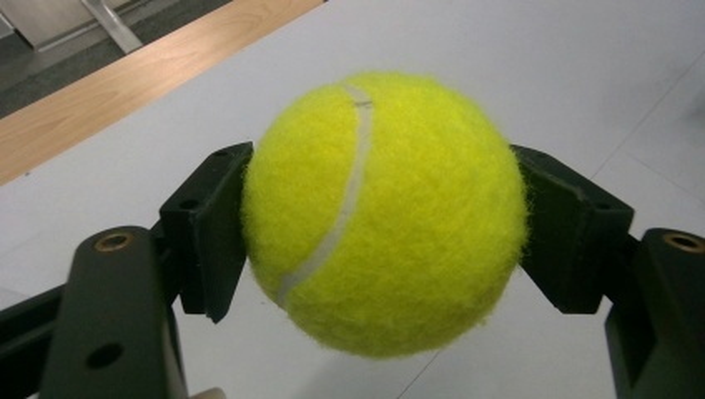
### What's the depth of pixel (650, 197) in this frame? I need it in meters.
About 0.263 meters

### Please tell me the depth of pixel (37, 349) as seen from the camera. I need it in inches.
About 2.6 inches

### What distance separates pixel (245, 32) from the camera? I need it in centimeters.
About 39.1 centimeters

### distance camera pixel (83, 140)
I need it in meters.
About 0.293 meters

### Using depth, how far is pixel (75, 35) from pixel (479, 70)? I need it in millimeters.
About 1704 millimeters

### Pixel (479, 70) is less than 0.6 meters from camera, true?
Yes

